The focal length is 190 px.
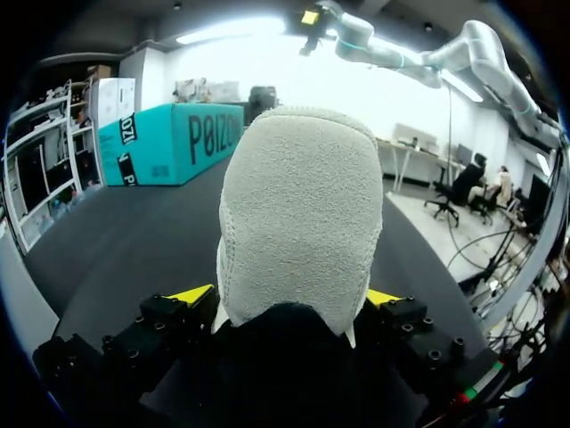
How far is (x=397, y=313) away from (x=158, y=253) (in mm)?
201

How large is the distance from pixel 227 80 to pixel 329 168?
3.390 meters

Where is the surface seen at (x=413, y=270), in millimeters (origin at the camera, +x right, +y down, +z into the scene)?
(134, 54, 160)

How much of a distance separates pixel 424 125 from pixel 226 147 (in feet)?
12.333

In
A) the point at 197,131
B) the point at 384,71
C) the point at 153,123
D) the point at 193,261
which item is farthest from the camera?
the point at 384,71

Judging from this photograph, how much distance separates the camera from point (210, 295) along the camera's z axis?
95mm

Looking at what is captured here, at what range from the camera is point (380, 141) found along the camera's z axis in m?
2.343

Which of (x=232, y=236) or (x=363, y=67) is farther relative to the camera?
(x=363, y=67)

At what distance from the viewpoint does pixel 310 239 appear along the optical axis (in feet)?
0.207

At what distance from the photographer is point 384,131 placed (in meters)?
2.660

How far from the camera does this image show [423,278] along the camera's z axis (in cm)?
14.9

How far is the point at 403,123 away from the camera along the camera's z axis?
2544 mm

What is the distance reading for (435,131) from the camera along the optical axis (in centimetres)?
251.0

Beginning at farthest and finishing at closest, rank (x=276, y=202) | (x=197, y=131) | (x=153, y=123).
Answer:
(x=197, y=131) > (x=153, y=123) > (x=276, y=202)

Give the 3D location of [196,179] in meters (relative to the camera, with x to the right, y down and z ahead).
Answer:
(-0.182, -0.080, 0.344)

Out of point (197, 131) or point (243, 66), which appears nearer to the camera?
point (197, 131)

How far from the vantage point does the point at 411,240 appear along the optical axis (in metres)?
0.208

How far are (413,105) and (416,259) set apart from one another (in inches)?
147.02

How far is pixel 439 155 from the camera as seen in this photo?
2682 millimetres

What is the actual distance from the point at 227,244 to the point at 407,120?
12.240 feet

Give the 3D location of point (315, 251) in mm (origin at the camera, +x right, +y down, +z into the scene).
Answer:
(10, 11, 64)

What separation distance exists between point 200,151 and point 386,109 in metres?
3.327
